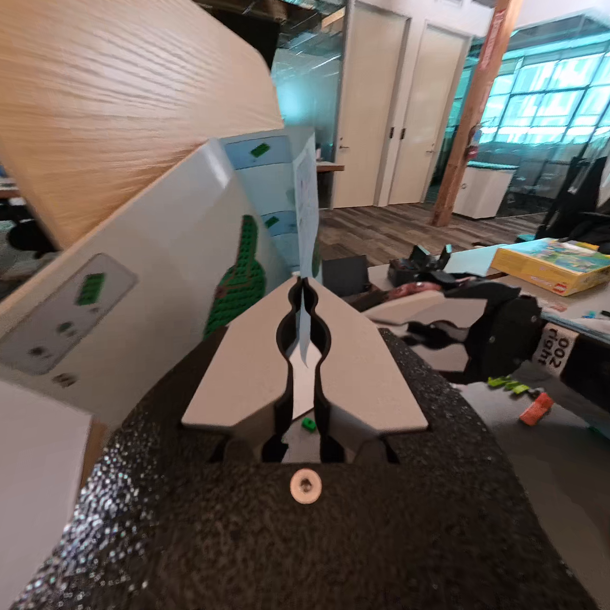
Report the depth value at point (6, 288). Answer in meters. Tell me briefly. From where the picture was taken, point (6, 288) is about 1.796 meters away.
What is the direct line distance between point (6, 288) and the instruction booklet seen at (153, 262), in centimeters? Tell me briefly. Point (6, 288) and the instruction booklet seen at (153, 262) are 259.7 centimeters apart.
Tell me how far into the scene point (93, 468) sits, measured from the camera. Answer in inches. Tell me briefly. The z-distance from the camera to point (93, 468) is 8.0 inches.
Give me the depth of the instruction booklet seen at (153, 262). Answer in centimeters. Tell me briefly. From the viewpoint of this photo, the instruction booklet seen at (153, 262) is 13.0 centimeters away.
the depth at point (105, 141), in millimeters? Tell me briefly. Relative to the camera, point (105, 141) sits at a depth of 117 millimeters.
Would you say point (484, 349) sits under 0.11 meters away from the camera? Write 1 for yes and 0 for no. 0
